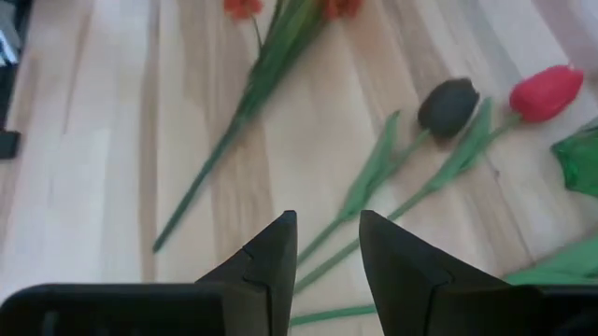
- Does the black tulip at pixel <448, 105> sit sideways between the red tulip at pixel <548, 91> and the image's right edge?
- No
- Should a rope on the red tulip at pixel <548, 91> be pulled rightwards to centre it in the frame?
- No
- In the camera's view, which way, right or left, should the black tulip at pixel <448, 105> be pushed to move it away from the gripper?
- Right
